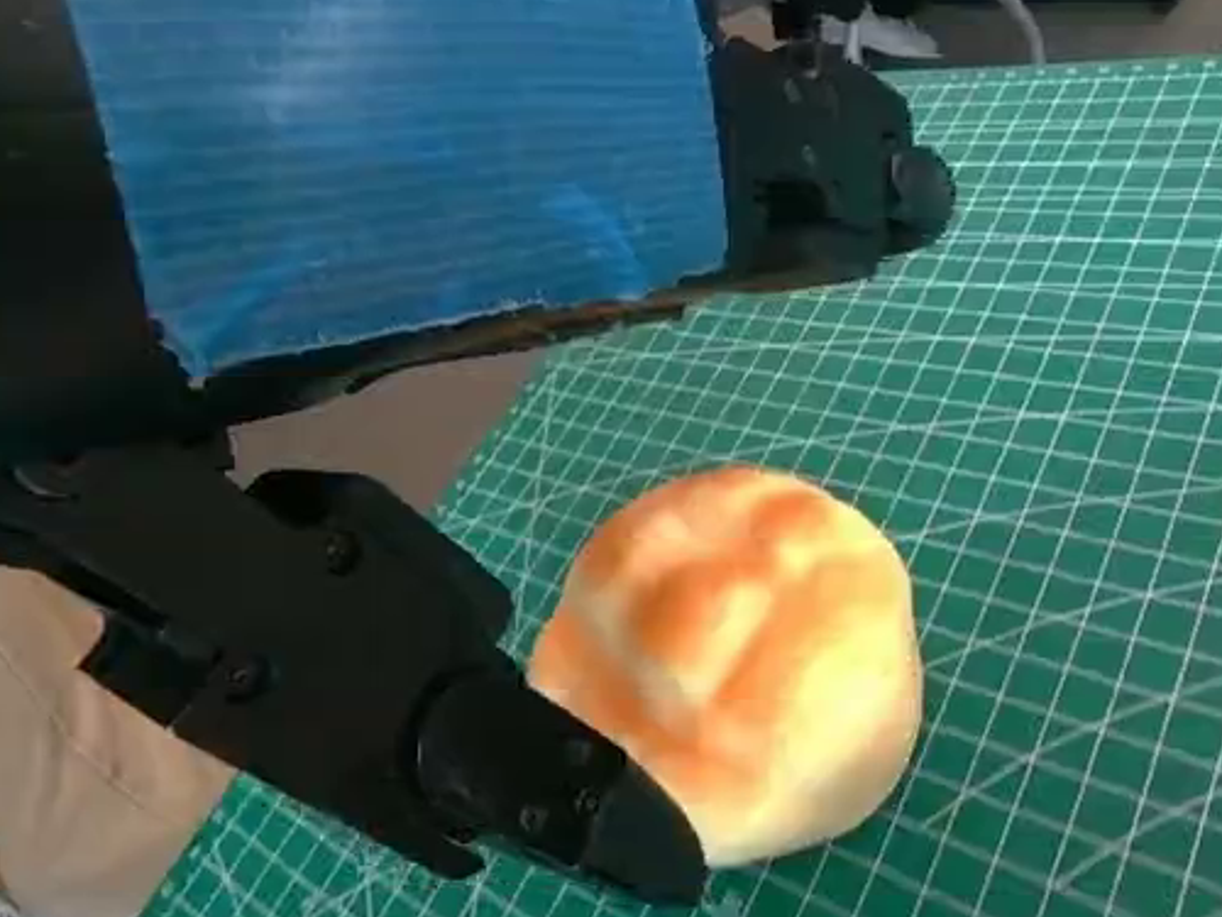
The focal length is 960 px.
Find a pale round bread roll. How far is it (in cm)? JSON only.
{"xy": [729, 632], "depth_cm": 16.7}
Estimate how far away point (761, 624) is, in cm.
16.7
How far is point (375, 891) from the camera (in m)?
0.214
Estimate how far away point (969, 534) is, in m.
0.214
